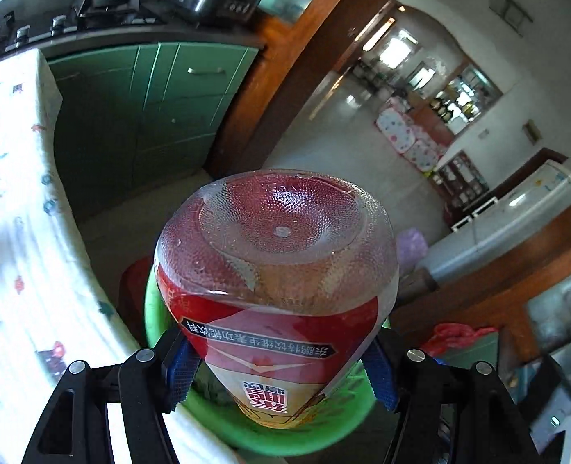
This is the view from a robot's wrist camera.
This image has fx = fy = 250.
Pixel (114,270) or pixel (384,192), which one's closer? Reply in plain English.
It looks like pixel (114,270) is nearer.
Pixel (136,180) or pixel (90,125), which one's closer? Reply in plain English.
It looks like pixel (90,125) is nearer.
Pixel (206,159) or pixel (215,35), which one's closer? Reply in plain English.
It looks like pixel (215,35) is nearer.
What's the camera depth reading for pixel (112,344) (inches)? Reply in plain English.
It's 4.9 inches away.
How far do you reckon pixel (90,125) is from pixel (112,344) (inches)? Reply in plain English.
I'd say 27.3 inches.
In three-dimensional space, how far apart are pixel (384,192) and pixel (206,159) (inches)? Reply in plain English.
Estimated: 68.7 inches.
